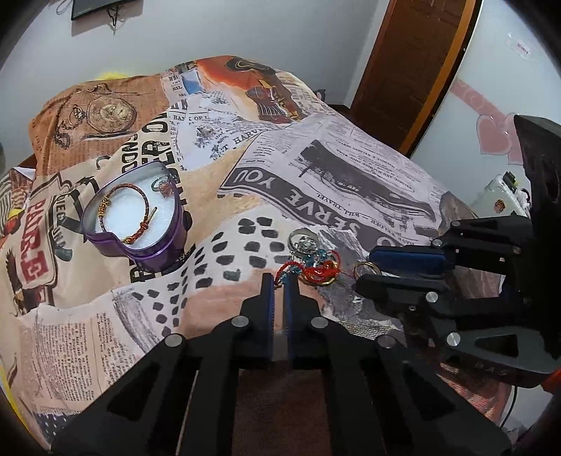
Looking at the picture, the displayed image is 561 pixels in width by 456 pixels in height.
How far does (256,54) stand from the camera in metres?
1.095

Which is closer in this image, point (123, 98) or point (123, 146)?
point (123, 146)

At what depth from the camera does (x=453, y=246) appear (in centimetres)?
10.3

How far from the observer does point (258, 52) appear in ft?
3.565

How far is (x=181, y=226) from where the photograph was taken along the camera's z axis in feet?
0.533

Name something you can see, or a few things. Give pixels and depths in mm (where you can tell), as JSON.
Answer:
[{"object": "white case", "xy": [501, 200]}, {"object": "braided bracelet", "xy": [140, 196]}, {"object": "silver ring", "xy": [303, 241]}, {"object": "wooden door", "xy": [403, 70], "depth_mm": 1224}, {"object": "purple heart-shaped tin", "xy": [140, 245], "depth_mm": 134}, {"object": "small ring", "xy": [162, 185]}]

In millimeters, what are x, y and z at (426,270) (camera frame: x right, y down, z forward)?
(92, 29, 112)

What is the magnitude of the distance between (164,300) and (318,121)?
32.4 centimetres

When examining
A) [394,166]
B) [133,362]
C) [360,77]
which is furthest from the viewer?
[360,77]

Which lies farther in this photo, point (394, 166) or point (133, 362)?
point (394, 166)

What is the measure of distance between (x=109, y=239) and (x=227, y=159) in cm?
14.5

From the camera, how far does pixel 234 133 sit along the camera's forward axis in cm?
24.1

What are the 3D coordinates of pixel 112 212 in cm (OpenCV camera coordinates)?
(-15.0, -1.2, 14.8)

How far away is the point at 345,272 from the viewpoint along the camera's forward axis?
0.431 ft

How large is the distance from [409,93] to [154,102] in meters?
1.795

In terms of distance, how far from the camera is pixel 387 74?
1361 mm

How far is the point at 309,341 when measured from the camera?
0.234 feet

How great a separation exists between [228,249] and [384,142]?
1.987 meters
